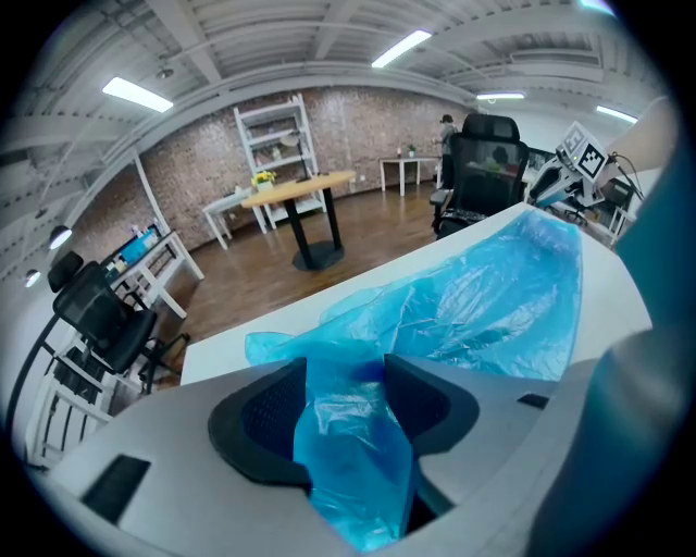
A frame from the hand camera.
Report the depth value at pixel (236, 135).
About 204.2 centimeters
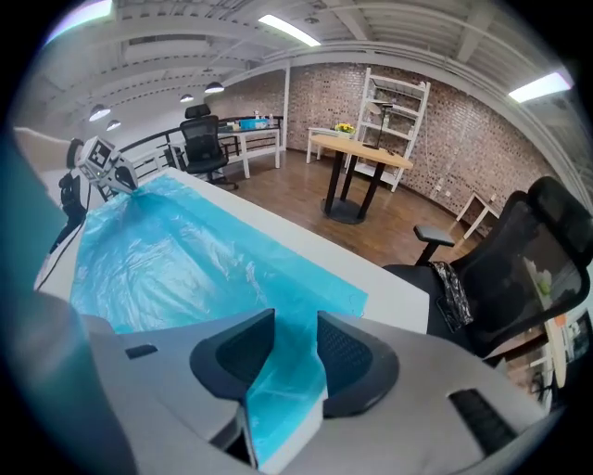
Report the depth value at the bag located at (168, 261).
About 13.4 centimeters
